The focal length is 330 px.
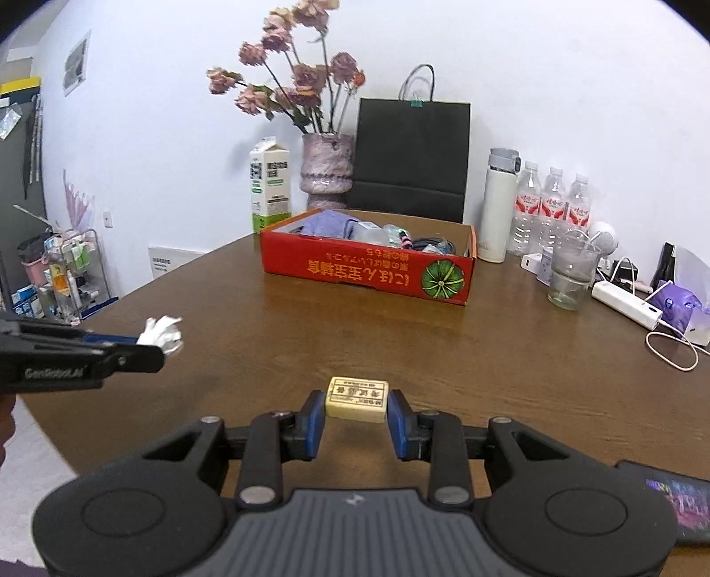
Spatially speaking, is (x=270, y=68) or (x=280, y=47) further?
(x=270, y=68)

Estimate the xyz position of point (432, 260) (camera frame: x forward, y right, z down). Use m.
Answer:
(0.424, 0.100, -0.078)

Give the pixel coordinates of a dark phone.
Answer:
(674, 501)

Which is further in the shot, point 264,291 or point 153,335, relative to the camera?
point 264,291

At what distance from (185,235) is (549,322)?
3.964ft

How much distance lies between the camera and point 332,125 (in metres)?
0.648

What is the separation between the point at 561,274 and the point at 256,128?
2.892ft

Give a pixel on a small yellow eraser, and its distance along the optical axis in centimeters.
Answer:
[357,399], 14.3 centimeters

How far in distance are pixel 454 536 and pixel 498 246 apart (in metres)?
0.657

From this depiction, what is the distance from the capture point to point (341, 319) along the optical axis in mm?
403

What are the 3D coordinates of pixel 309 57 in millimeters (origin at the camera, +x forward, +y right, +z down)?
(673, -127, -706)

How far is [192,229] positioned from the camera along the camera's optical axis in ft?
3.574

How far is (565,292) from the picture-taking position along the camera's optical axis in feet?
1.481

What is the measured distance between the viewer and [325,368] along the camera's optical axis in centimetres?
31.9

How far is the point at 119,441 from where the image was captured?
0.212m

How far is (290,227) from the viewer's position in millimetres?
580

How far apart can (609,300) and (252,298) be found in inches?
23.94

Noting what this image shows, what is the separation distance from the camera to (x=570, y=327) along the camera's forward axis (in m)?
0.407

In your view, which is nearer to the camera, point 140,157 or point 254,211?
point 254,211
